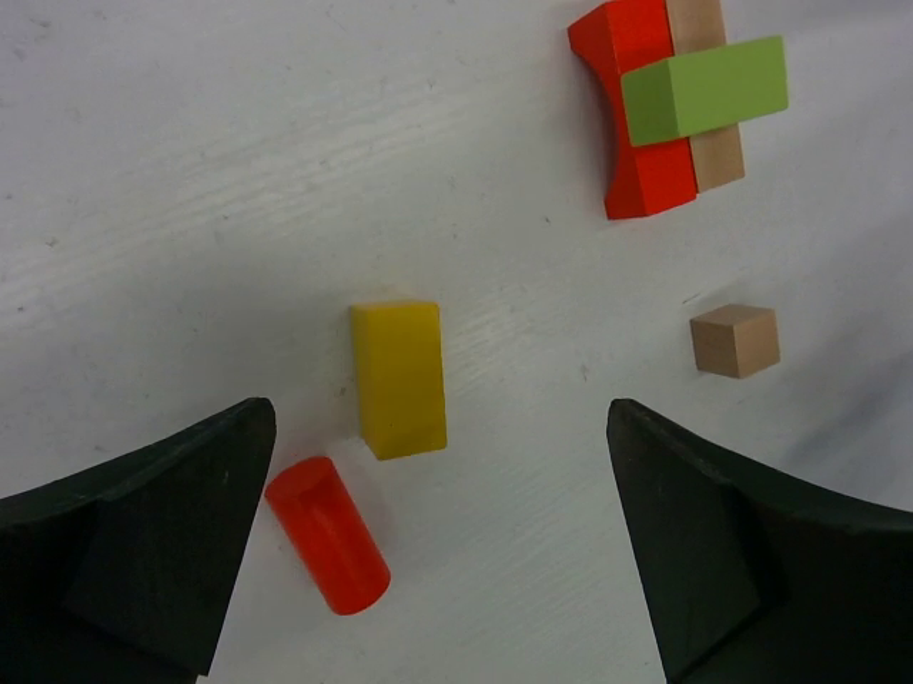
After a left-right flip of the picture, where would the yellow block located at 394,334 sit relative to the lime green block located at 692,93: right or left? Right.
In a mirrored copy of the camera image, which side of the lime green block located at 692,93 would the red block located at 308,498 appear on: right or left? Right.
Taking image rows numbered from the top, is the row of the brown cube located at 736,342 minus the row of the lime green block located at 692,93 negative or positive? Positive.
Rotate the picture 270 degrees clockwise. Does the yellow block located at 394,334 end up above or below the brown cube located at 736,342? Below.
If a scanner moves across this frame left to right, which of the red block located at 308,498 or the brown cube located at 736,342 gets scanned earlier? The red block.
With a dark bar growing down from the image's top, would the lime green block located at 692,93 stay uncovered longer than the yellow block located at 394,334? No.
